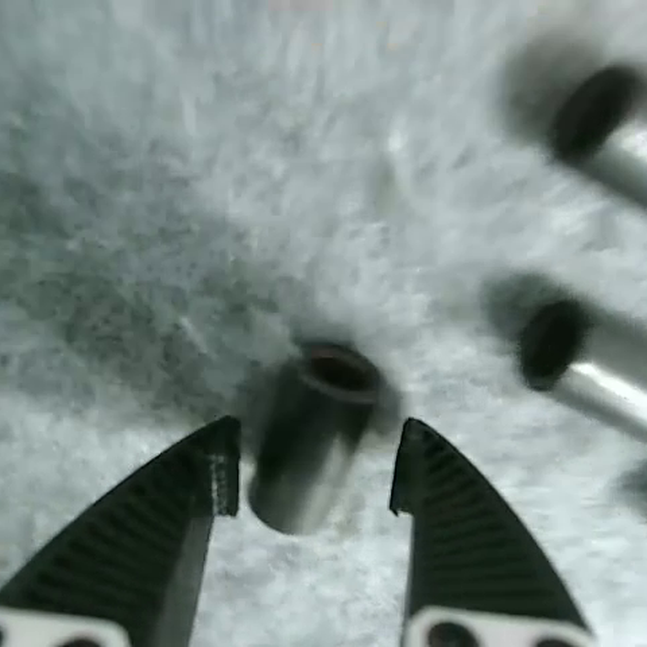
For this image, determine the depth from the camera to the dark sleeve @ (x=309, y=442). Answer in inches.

4.5 inches

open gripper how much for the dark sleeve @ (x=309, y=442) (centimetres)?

1.9 centimetres

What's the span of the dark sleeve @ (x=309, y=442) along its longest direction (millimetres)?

40 millimetres

